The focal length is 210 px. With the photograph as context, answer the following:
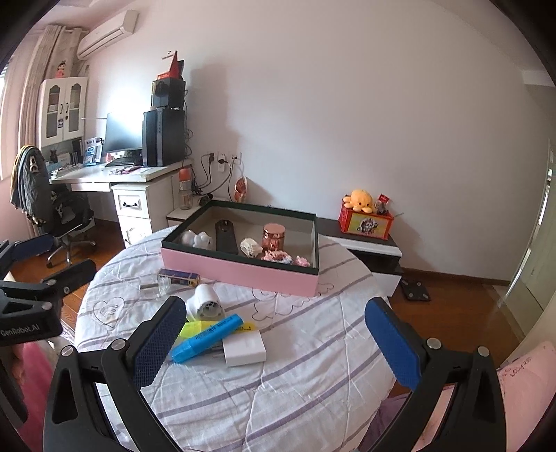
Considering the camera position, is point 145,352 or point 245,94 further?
point 245,94

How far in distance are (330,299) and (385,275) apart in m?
1.04

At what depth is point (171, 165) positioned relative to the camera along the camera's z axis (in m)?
1.17

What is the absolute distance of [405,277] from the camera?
1.54m

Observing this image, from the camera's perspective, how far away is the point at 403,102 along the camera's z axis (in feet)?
3.39

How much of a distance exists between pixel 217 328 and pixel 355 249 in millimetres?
1047

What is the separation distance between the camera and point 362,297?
1.138ft

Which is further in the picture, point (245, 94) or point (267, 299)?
point (245, 94)

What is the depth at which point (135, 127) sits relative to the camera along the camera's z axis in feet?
3.94

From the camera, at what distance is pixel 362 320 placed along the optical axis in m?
0.30

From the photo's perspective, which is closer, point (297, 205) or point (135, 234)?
point (135, 234)

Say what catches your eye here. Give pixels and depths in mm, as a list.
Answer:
- pink box [240,269]: 342 mm

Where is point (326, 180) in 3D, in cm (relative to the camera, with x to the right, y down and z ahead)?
(35.0, -38.7, 137.6)

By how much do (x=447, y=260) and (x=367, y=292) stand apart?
1.82 metres

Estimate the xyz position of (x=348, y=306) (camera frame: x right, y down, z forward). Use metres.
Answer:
(0.123, 0.113, 0.327)

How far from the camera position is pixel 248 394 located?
0.19 m

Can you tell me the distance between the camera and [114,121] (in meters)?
1.18

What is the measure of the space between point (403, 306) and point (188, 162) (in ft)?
6.07
